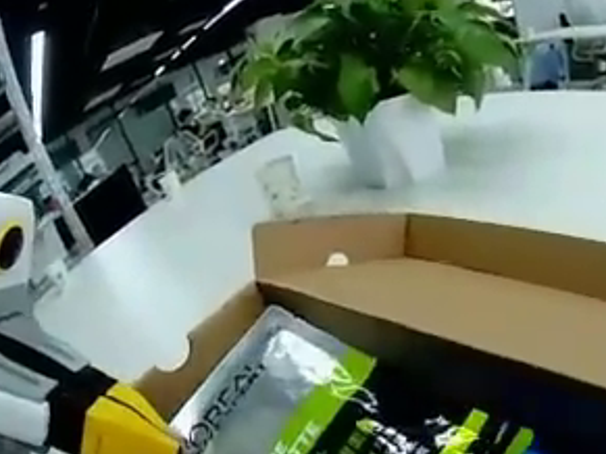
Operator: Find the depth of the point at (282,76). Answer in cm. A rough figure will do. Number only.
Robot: 58
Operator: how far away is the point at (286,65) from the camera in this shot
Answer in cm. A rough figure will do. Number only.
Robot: 58
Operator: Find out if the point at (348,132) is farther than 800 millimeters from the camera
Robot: no
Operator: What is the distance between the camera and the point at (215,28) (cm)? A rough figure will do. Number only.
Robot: 658
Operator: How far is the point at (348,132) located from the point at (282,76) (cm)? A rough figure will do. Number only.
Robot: 13
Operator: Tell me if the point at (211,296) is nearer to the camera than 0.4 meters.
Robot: no
